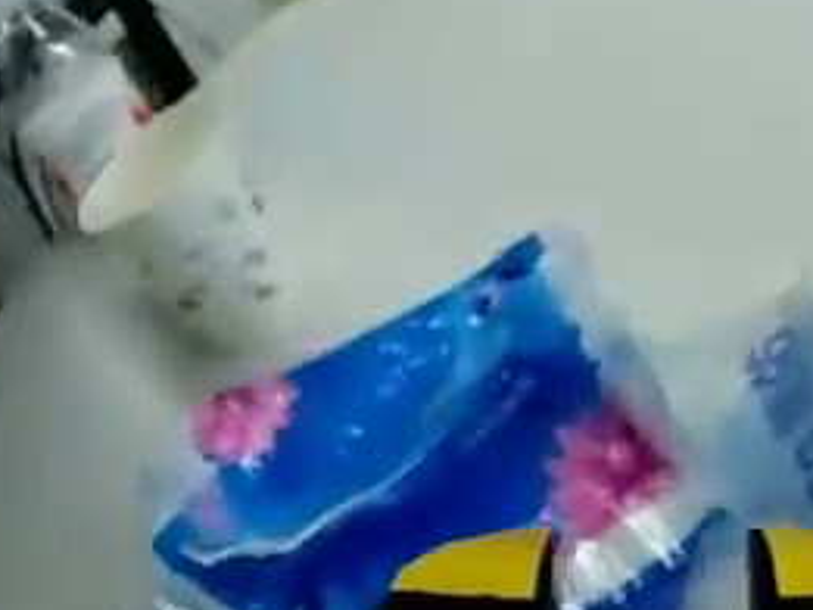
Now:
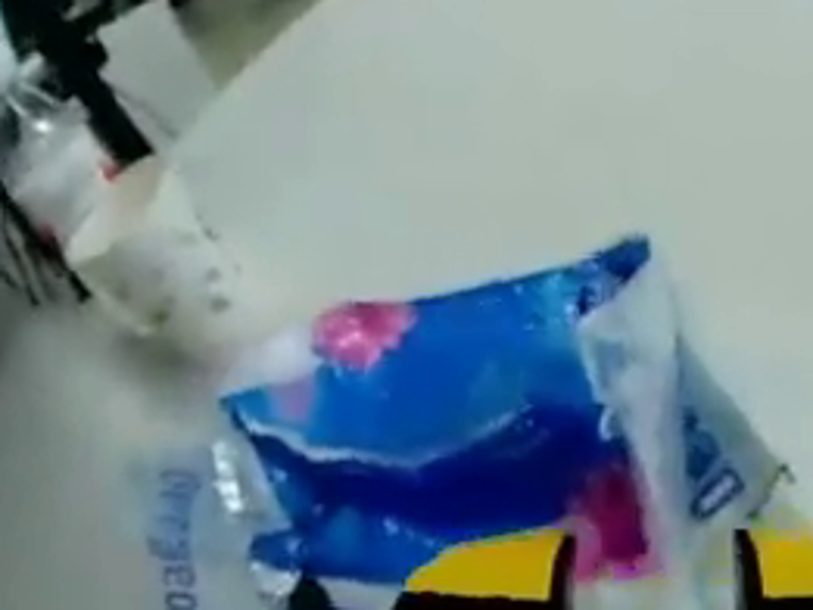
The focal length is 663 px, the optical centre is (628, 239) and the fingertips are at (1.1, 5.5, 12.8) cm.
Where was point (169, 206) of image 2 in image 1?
[210, 172]
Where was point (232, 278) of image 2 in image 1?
[277, 258]
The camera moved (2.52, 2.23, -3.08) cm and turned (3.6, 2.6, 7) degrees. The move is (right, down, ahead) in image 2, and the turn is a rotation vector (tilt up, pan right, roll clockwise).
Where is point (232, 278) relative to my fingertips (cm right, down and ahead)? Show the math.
Same point in image 1: (277, 258)
Lens distortion: large, but it mostly cancels out here
Without the rotation = (277, 258) rotated by (-3.6, -2.6, -7) degrees = (243, 347)
Shift in y = 347 − 278 = 69 px
Pixels from centre = 347 − 239 = 108 px
Depth = (focal length × move down − pixels from centre × move ahead) ÷ shift = (663 × 2.23 − 108 × (-3.08)) ÷ 69 = (1478.49 − (-332.64)) ÷ 69 = 1811.13 ÷ 69 = 26.2 cm
Right of the camera ≈ -18.0 cm
Down from the camera ≈ 1.8 cm
From the fingertips = (right, down, depth) − fingertips = (-18.0, 1.8, 26.2) − (1.1, 5.5, 12.8) = (-19.1, -3.7, 13.4) cm
Between the fingers? no
